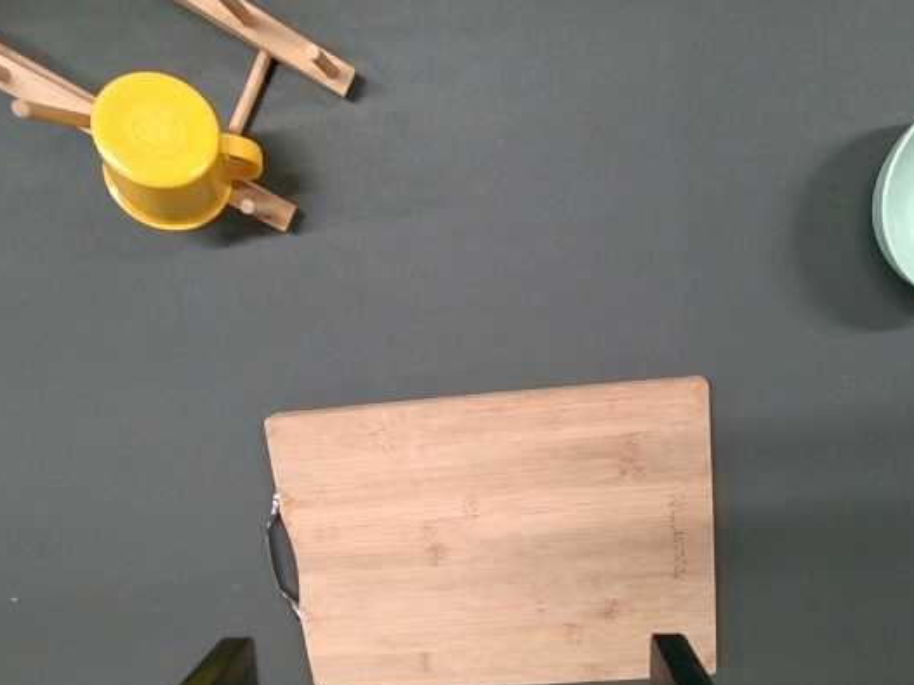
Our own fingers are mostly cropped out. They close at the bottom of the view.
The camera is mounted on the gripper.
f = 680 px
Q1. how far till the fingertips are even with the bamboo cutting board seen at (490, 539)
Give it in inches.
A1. 13.9 in

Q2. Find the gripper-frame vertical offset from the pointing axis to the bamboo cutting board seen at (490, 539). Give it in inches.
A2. down 2.3 in

